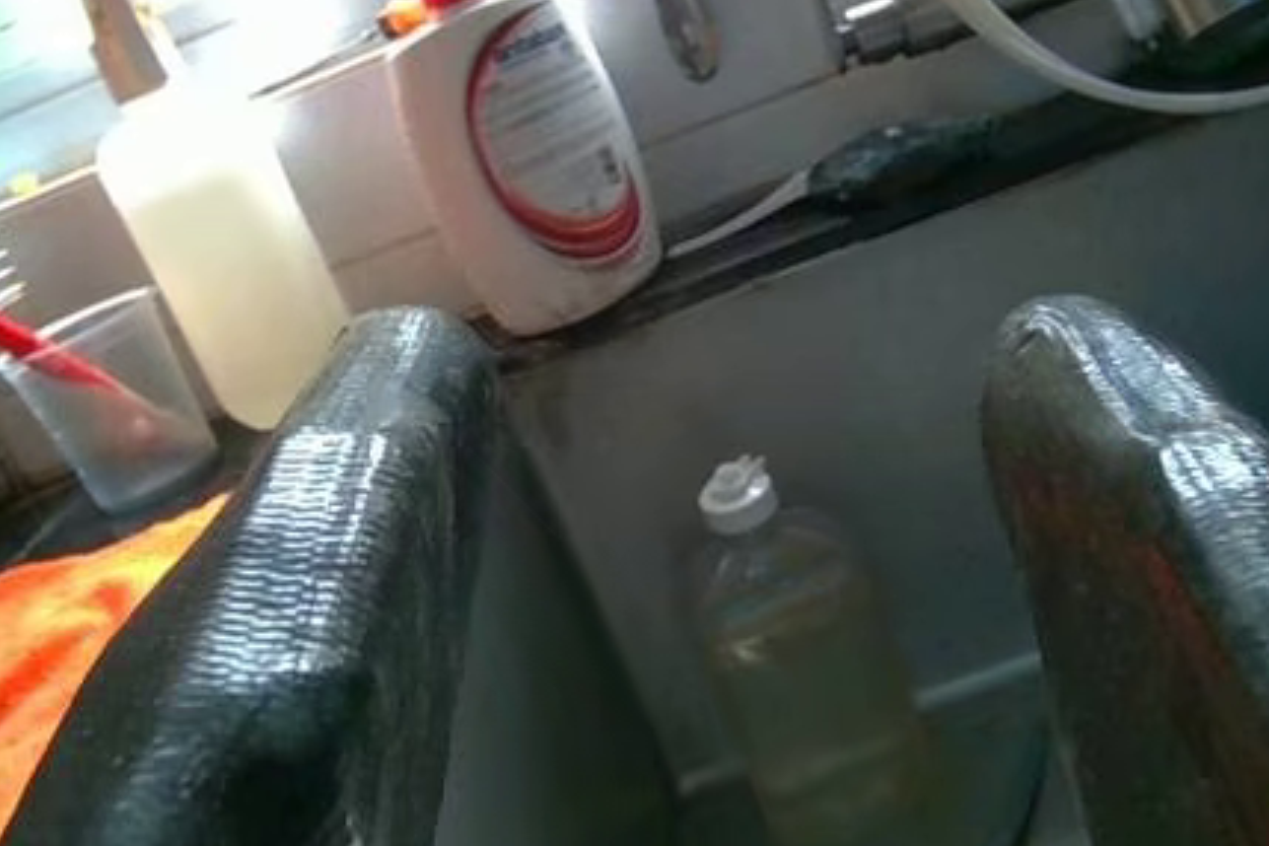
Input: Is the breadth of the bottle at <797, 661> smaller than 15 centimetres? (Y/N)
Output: Y
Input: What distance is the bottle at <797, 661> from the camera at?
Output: 45.9 centimetres
